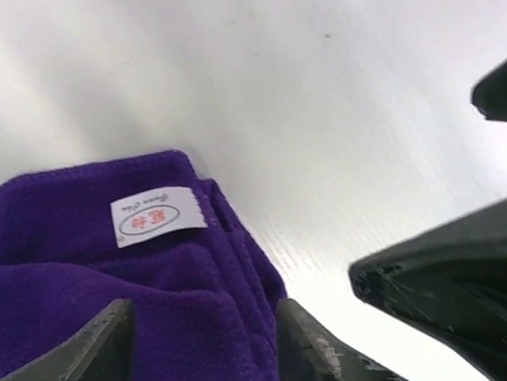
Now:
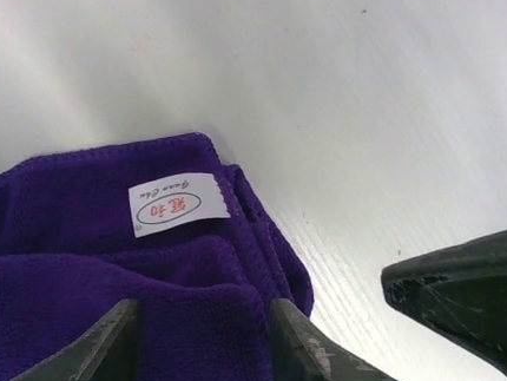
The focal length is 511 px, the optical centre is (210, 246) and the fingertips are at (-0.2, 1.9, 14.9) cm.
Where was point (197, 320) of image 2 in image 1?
[178, 319]
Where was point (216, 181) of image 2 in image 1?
[193, 193]
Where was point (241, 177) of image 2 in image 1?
[216, 190]
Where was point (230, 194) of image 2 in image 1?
[207, 205]
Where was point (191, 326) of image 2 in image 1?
[172, 325]
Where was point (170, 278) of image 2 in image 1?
[151, 284]
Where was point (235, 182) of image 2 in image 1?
[211, 194]
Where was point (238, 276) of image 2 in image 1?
[215, 280]
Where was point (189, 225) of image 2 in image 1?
[168, 235]
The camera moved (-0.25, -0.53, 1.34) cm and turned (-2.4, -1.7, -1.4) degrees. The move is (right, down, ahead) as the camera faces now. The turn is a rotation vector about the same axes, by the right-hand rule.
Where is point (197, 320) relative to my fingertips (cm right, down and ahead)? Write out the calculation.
Same point in image 1: (178, 319)
Lens distortion: small
Without the rotation = (178, 319) rotated by (2.4, 1.7, 1.4) degrees = (192, 297)
Disparity in y = 297 - 320 = -23 px
Pixels from centre = 297 - 246 = 51 px
Depth = (focal length × move down - pixels from centre × move ahead) / disparity = (511 × (-0.53) - 51 × 1.34) / (-23) = (-270.83 - 68.34) / (-23) = -339.17 / (-23) = 14.7 cm
Right of the camera = (x - centre x) × depth / focal length = (197 - 210) × 14.7 / 511 = -0.4 cm
Down from the camera = (y - centre y) × depth / focal length = (320 - 246) × 14.7 / 511 = 2.1 cm
From the fingertips = (right, down, depth) - fingertips = (-0.4, 2.1, 14.7) - (-0.2, 1.9, 14.9) = (-0.2, 0.2, -0.2) cm
Would closing now pinch that exact spot? yes
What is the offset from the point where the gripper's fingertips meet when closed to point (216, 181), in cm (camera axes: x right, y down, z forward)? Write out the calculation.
Same point in image 1: (193, 193)
Lens distortion: small, but there's too little parallax to triangulate reliably
Depth by eye ≈ 19.7 cm
Right of the camera = (x - centre x) × depth / focal length = (216 - 210) × 19.7 / 511 = 0.2 cm
Down from the camera = (y - centre y) × depth / focal length = (181 - 246) × 19.7 / 511 = -2.5 cm
From the fingertips = (right, down, depth) - fingertips = (0.2, -2.5, 19.7) - (-0.2, 1.9, 14.9) = (0.4, -4.4, 4.8) cm
Would closing now pinch that exact spot? no
